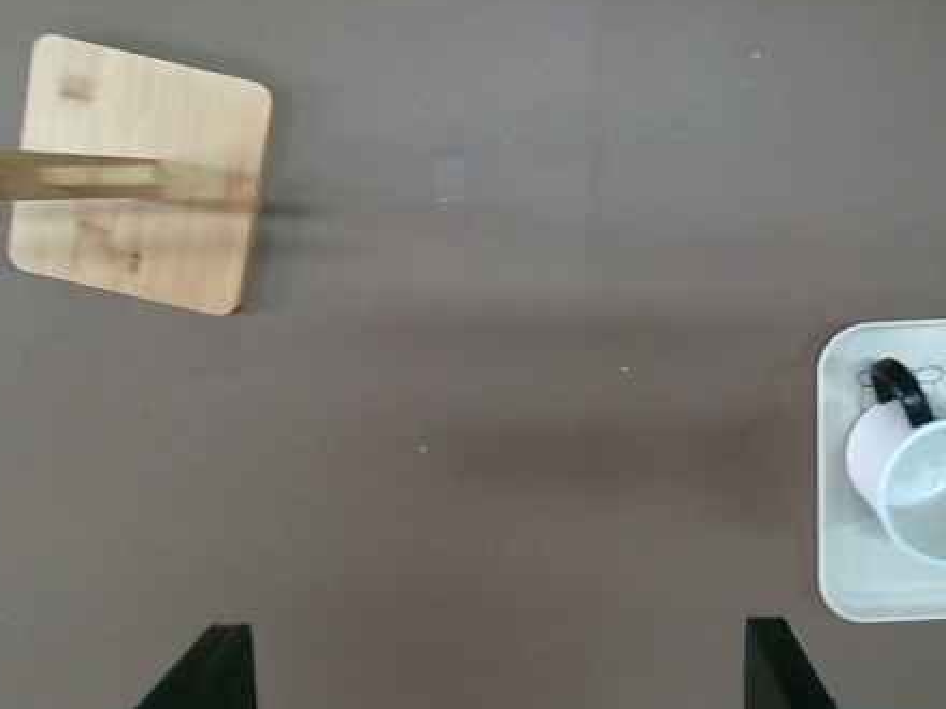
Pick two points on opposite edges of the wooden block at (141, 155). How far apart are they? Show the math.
Real size ≈ 16.0 cm
Edge pixels: (112, 289), (163, 61)
Size in the image = √((163 - 112)² + (289 - 61)²) = 234 px
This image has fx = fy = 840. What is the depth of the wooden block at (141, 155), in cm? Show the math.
Distance from the camera = focal length · real size / size in the image = 840 · 16.0 / 234 = 57.4 cm
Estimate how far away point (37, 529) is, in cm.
61.4
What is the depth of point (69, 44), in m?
0.550
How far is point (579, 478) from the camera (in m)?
0.597
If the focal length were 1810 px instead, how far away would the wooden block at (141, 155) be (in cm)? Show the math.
Distance from the camera = focal length · real size / size in the image = 1810 · 16.0 / 234 = 123.8 cm
